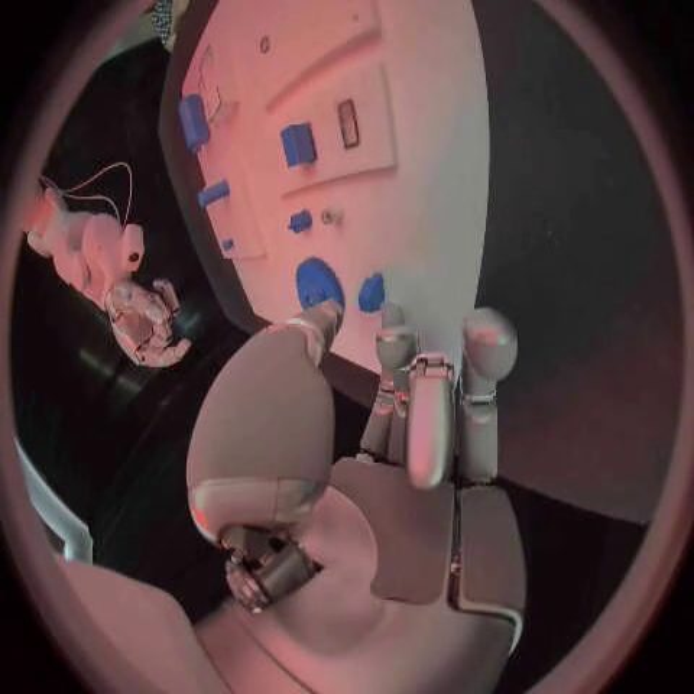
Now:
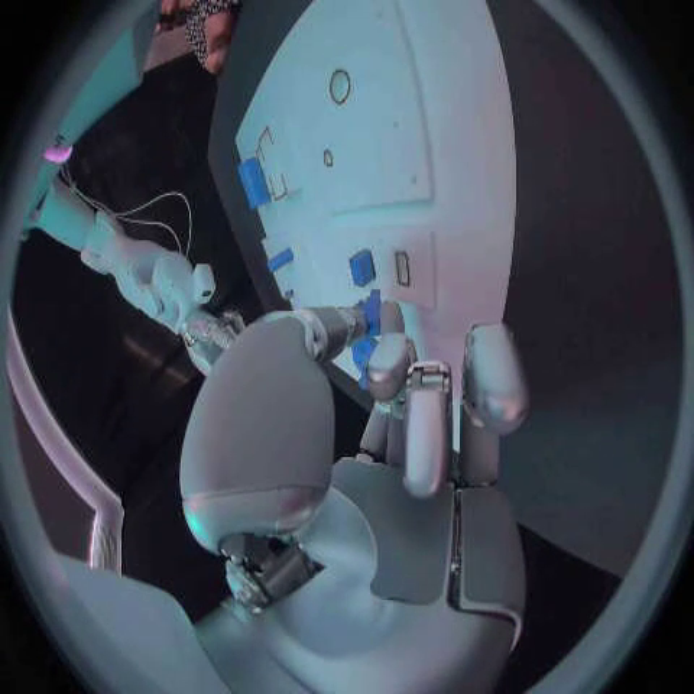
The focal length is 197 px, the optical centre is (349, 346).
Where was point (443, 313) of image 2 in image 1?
[407, 172]
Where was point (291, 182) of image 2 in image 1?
[227, 92]
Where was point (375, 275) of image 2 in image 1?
[316, 154]
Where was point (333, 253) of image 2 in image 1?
[269, 157]
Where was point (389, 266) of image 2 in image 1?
[332, 132]
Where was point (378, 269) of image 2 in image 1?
[318, 144]
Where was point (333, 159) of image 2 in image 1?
[270, 43]
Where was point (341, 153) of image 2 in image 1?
[278, 32]
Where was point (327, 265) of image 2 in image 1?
[263, 178]
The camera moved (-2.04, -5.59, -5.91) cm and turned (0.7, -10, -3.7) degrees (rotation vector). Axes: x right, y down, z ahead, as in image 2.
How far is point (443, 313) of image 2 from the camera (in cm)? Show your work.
Same point in image 1: (407, 172)
Lens distortion: too large to triangulate
Depth by eye ≈ 14.7 cm
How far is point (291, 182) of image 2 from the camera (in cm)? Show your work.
Same point in image 1: (227, 92)
Lens distortion: too large to triangulate
Depth by eye ≈ 18.3 cm
